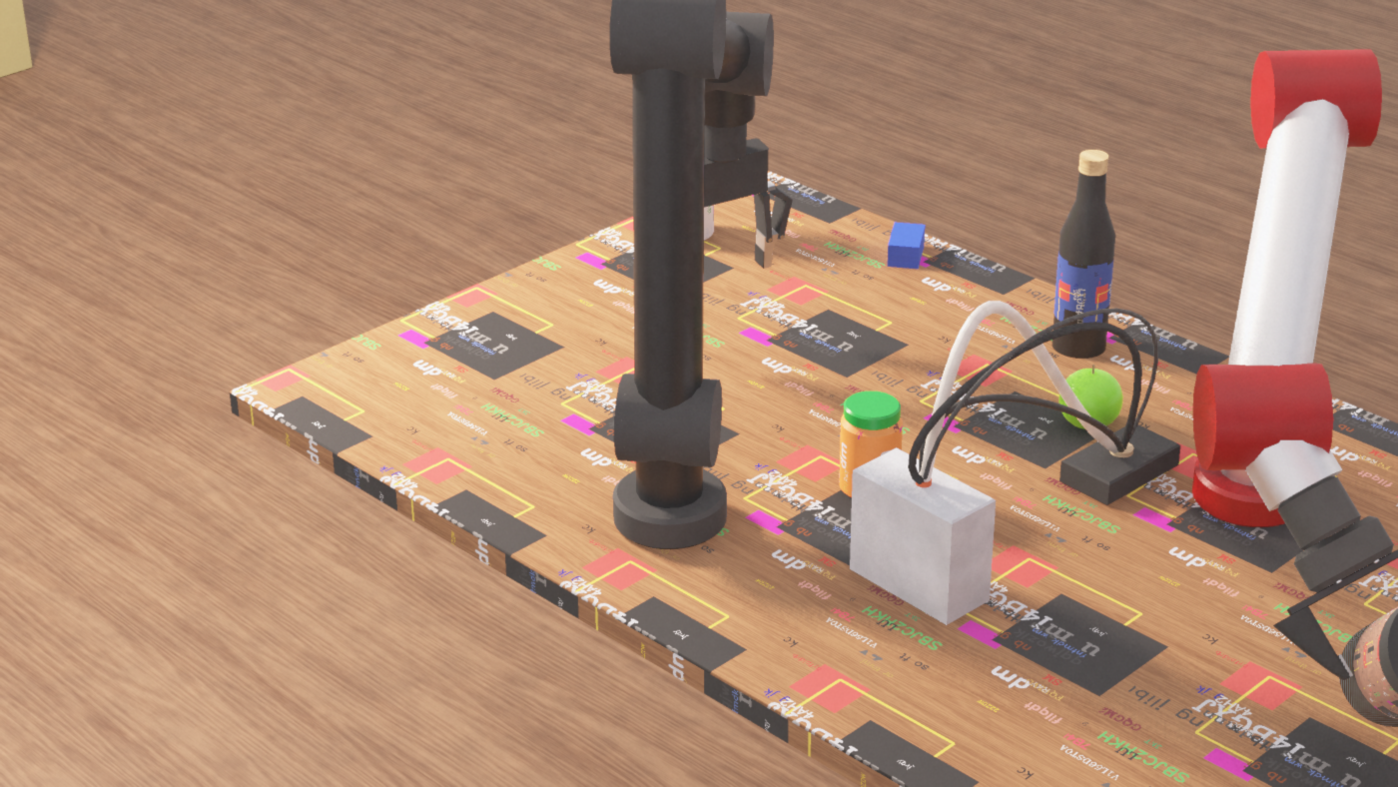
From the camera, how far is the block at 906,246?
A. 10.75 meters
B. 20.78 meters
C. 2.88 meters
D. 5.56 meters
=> C. 2.88 meters
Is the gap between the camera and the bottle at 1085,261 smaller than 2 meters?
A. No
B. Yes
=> A. No
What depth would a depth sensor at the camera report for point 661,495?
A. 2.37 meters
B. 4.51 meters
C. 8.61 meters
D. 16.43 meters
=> A. 2.37 meters
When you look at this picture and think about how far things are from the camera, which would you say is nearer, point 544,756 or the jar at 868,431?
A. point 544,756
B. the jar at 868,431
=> B. the jar at 868,431
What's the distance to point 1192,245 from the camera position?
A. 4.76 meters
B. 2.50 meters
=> A. 4.76 meters
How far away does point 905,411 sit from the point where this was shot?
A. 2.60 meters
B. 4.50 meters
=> A. 2.60 meters
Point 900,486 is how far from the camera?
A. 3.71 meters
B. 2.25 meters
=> B. 2.25 meters
